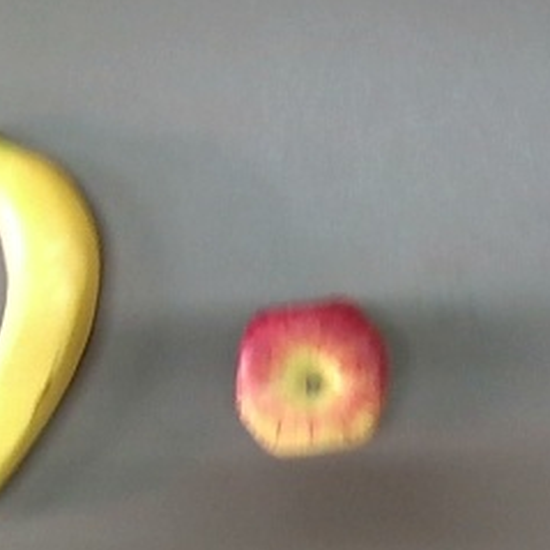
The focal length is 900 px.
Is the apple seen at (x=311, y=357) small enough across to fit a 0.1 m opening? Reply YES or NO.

YES

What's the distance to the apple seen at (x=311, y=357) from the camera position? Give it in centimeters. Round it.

38 cm

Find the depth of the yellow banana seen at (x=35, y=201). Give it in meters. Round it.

0.41 m

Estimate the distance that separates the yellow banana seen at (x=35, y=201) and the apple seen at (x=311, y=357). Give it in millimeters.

149 mm

